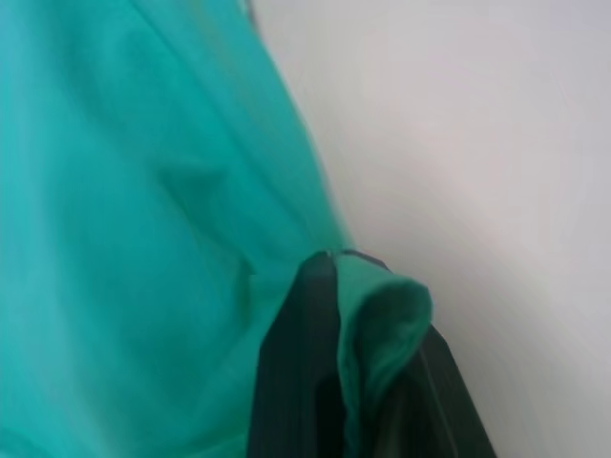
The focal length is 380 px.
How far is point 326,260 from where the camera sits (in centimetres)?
8.0

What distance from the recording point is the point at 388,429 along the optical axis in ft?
0.194

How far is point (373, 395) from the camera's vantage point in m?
0.060

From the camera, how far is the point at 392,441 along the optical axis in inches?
2.30

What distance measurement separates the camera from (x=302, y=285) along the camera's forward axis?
69 mm

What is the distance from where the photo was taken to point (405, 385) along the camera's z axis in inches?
2.33

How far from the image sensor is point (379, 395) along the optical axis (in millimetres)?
60
